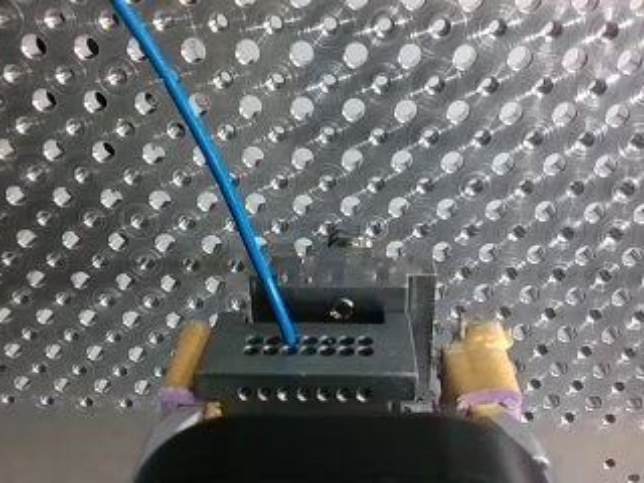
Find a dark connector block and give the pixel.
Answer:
(308, 357)

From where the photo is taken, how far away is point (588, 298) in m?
0.266

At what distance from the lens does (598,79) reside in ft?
0.739

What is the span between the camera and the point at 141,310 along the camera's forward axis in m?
0.281

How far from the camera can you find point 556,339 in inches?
10.87

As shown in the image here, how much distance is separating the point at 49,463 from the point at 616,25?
1.108 ft

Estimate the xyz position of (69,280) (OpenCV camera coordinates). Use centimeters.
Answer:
(-11.3, 1.8, 27.6)

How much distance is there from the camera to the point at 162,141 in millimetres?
245

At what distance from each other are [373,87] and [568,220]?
98mm

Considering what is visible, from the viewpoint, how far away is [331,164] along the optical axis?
245mm

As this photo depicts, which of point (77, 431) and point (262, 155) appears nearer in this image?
point (262, 155)

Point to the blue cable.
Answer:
[216, 170]

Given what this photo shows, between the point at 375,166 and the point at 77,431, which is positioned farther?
the point at 77,431

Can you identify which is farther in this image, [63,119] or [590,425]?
[590,425]

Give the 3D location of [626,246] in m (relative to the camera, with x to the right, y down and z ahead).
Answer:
(0.129, 0.002, 0.254)

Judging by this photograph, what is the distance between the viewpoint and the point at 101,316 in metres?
0.284

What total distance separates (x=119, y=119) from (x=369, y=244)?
11.2 centimetres

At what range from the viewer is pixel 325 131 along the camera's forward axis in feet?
0.785

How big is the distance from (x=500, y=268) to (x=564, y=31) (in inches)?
3.84
